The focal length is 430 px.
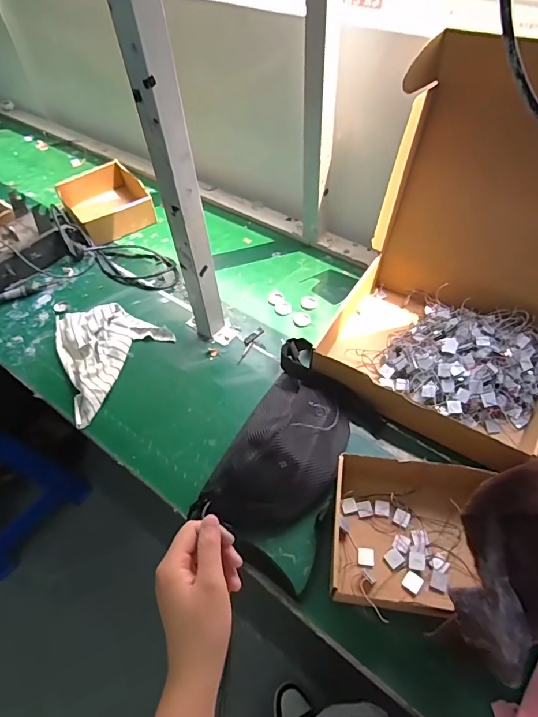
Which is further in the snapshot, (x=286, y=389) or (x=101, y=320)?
(x=101, y=320)

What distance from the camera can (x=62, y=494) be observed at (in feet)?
4.82

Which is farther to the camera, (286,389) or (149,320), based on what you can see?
(149,320)

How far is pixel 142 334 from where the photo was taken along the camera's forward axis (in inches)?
33.12

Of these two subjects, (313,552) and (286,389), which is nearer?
(313,552)

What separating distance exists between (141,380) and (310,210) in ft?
1.63

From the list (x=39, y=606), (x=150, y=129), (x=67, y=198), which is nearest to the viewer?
(x=150, y=129)

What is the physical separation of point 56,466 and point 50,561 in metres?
0.33

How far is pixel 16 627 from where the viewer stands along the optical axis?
137.4cm

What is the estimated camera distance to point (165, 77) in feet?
1.59

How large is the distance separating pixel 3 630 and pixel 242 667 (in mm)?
791

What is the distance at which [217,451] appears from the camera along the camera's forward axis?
2.268 ft

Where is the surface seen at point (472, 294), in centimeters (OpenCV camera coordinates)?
(40.0, -12.5, 85.3)

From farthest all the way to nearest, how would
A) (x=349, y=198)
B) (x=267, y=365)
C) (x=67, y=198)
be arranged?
(x=67, y=198), (x=349, y=198), (x=267, y=365)

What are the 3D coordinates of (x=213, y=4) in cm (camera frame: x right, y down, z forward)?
(-11.0, -70.6, 86.7)

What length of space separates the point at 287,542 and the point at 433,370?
362 millimetres

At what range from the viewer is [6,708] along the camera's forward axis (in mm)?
1275

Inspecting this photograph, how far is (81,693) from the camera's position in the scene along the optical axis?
53.90 inches

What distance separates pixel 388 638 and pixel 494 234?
664 millimetres

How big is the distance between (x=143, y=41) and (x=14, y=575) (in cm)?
156.9

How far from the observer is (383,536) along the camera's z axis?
599 millimetres

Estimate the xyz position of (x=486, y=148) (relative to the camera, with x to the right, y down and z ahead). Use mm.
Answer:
(348, -337, 696)

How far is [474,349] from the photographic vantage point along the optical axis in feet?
2.37
